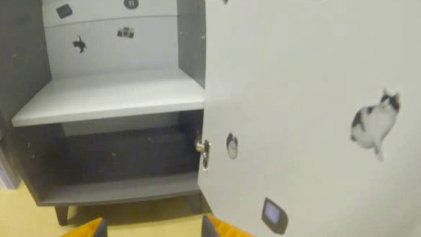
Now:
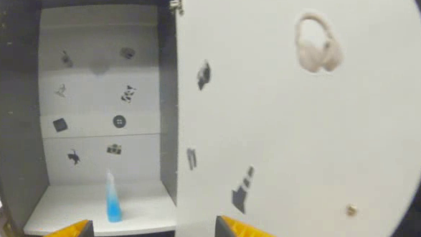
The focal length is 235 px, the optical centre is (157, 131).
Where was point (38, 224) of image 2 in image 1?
[32, 112]
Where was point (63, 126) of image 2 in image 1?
[68, 12]
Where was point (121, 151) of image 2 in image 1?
[134, 35]
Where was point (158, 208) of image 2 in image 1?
[179, 89]
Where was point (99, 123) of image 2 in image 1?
[108, 5]
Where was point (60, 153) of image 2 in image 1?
[64, 41]
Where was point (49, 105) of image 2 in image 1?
out of view
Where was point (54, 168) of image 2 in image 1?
[57, 58]
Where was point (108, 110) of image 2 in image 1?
out of view
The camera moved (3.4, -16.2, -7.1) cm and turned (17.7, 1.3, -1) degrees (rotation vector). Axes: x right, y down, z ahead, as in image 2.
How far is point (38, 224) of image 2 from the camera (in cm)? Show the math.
In image 1: (32, 112)
Lens distortion: too large to triangulate
Depth ~ 43.8 cm
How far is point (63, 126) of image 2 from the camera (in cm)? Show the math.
In image 1: (68, 12)
Lens distortion: too large to triangulate
Depth ~ 65.6 cm
